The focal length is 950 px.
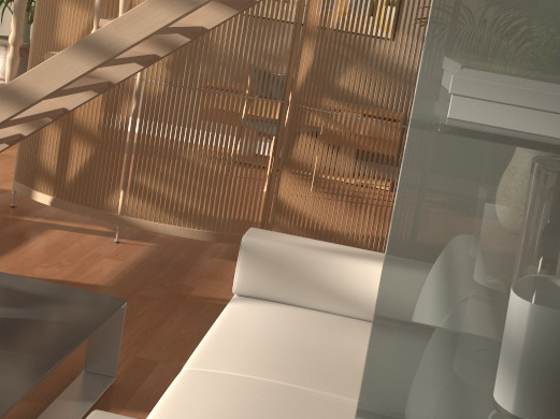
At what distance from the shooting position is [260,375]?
2567mm

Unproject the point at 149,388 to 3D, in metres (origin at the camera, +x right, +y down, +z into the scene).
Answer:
(-0.45, 0.61, 3.33)

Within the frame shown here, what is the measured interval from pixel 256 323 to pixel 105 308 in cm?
53

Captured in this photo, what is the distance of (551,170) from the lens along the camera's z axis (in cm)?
96

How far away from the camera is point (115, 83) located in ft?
15.2

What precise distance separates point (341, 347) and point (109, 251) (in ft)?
7.19

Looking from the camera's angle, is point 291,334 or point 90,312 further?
point 90,312

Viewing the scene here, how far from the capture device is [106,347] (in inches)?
130

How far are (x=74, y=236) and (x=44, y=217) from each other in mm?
357

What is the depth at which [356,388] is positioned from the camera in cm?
259

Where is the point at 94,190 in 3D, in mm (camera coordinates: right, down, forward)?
(-966, -99, 4953)

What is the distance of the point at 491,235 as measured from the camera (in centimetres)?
99

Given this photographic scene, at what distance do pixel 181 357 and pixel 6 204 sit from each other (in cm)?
213

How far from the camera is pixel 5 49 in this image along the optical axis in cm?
712

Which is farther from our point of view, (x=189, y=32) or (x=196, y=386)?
(x=189, y=32)

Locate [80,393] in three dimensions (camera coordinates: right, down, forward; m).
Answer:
(-0.65, 0.60, 3.16)

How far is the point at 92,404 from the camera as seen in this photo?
3.11 m

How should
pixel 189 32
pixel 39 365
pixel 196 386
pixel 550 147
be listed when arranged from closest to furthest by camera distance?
pixel 550 147
pixel 196 386
pixel 39 365
pixel 189 32

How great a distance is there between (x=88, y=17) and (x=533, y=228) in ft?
13.6

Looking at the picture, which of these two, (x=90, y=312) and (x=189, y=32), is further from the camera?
(x=189, y=32)

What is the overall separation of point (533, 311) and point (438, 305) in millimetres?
97

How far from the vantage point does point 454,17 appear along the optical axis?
0.95 metres

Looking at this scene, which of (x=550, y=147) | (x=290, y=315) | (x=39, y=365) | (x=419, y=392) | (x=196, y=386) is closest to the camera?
(x=550, y=147)
